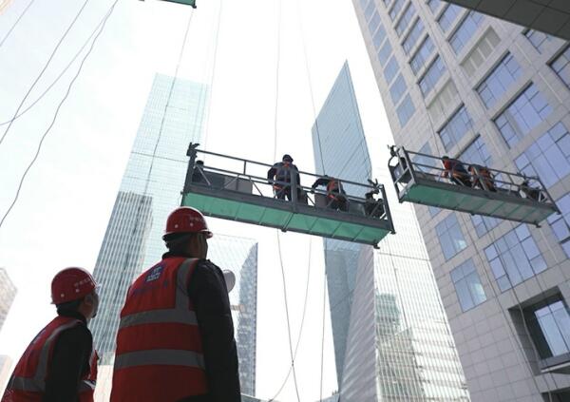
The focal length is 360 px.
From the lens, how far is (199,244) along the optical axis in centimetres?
221

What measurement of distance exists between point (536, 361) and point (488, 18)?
22.3m

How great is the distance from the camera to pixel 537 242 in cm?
2022

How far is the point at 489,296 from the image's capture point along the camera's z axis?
74.3ft

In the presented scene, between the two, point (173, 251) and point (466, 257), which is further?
point (466, 257)

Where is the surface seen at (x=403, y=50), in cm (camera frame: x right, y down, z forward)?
(1119, -1420, 3444)

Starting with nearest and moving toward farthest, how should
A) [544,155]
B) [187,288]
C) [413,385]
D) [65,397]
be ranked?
[187,288] → [65,397] → [544,155] → [413,385]

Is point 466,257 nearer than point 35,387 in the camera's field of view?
No

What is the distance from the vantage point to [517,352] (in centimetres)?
2039

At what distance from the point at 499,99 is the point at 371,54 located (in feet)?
62.7

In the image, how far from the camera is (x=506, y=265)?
21.9m

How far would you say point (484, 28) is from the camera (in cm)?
2559

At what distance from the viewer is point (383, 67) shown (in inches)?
1486

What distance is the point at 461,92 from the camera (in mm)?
27125

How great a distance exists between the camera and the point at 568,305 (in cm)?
1828

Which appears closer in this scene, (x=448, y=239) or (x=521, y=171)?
(x=521, y=171)

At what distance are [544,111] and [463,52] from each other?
876 centimetres

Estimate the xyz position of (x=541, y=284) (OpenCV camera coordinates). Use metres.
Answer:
(13.84, 4.50, 19.61)

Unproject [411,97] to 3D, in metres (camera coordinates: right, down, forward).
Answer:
(11.30, -9.23, 32.44)

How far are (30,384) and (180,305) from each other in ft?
4.63

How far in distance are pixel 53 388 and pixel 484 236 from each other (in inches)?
1022

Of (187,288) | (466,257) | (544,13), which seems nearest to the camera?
(187,288)

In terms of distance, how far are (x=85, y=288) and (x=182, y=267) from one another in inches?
58.7
